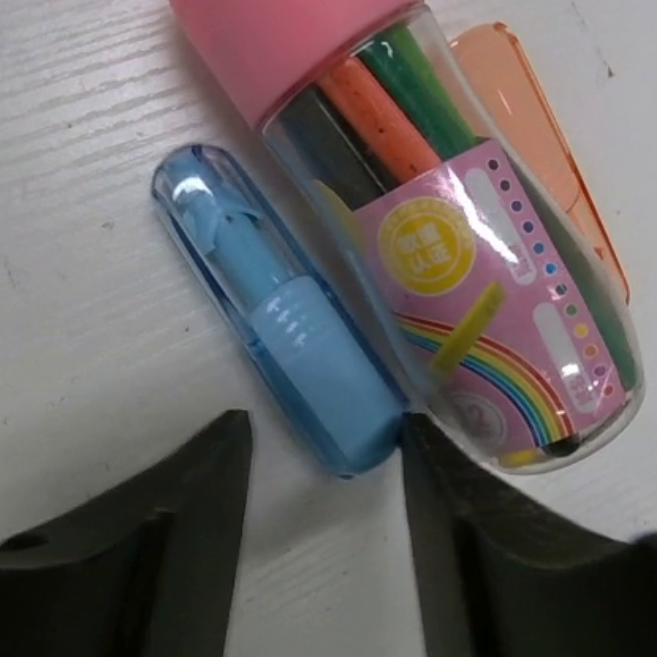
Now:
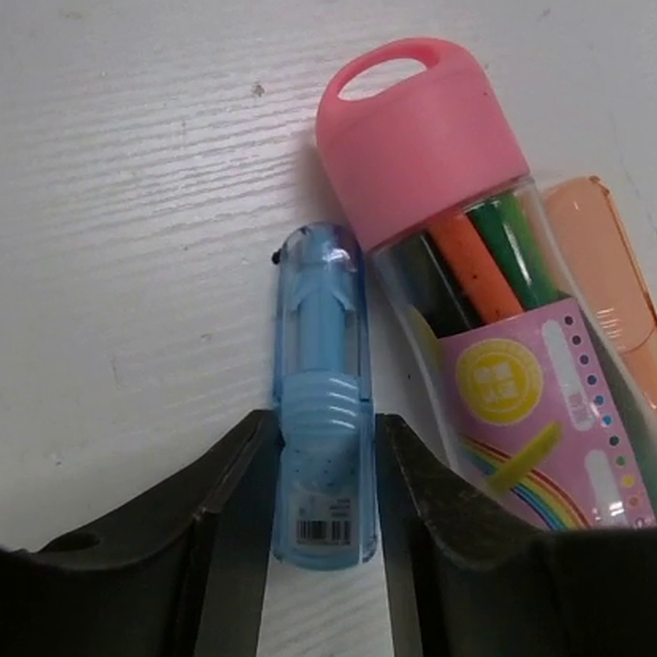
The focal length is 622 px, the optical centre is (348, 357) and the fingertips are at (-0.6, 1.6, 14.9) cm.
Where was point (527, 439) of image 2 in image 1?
[468, 304]
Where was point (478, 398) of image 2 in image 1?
[408, 269]
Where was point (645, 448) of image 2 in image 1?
[594, 293]
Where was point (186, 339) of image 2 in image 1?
[85, 230]
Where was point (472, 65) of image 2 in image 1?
out of view
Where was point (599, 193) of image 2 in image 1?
[506, 42]
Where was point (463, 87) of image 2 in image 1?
out of view
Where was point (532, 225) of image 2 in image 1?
[435, 61]
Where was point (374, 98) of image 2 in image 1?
out of view
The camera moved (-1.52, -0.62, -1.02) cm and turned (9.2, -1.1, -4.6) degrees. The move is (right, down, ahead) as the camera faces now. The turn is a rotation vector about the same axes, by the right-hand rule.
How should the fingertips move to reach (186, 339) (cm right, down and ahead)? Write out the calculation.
Match in image 1: (85, 230)
Lens distortion: small
Without the rotation = (85, 230) rotated by (-9.2, 1.1, 4.6) degrees = (111, 313)
Shift in x = 111 − 186 = -75 px
Pixels from centre = 111 − 348 = -237 px
Depth = (focal length × move right − pixels from centre × move ahead) ÷ shift = (622 × (-1.52) − (-237) × (-1.02)) ÷ (-75) = (-945.44 − 241.74) ÷ (-75) = -1187.18 ÷ (-75) = 15.8 cm
Right of the camera = (x − centre x) × depth ÷ focal length = (186 − 348) × 15.8 ÷ 622 = -4.1 cm
Down from the camera = (y − centre y) × depth ÷ focal length = (339 − 357) × 15.8 ÷ 622 = -0.5 cm
From the fingertips = (right, down, depth) − fingertips = (-4.1, -0.5, 15.8) − (-0.6, 1.6, 14.9) = (-3.5, -2.1, 0.9) cm
If I closed now, would that point be between the fingertips? no
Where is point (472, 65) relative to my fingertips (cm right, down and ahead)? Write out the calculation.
Match in image 1: out of view, so can't triangulate
Depth ≈ 13.2 cm
Right of the camera = (x − centre x) × depth ÷ focal length = (472 − 348) × 13.2 ÷ 622 = 2.6 cm
Down from the camera = (y − centre y) × depth ÷ focal length = (65 − 357) × 13.2 ÷ 622 = -6.2 cm
From the fingertips = (right, down, depth) − fingertips = (2.6, -6.2, 13.2) − (-0.6, 1.6, 14.9) = (3.2, -7.8, -1.7) cm
If I closed now, would that point be between the fingertips? no
